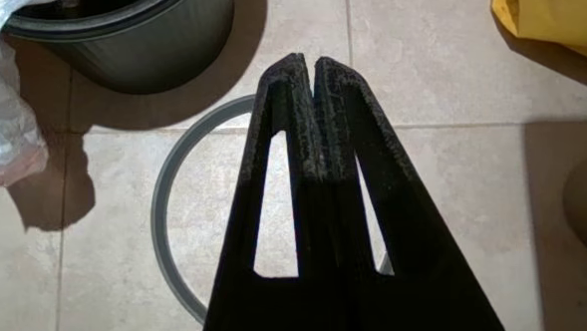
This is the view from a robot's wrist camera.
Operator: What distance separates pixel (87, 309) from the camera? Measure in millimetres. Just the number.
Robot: 648
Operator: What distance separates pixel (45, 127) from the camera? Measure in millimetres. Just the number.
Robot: 670
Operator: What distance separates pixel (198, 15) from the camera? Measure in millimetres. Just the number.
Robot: 502
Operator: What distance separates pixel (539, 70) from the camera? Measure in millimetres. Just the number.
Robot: 695
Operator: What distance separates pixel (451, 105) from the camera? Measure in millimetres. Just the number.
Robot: 688
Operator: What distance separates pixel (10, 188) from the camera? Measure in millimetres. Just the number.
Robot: 659
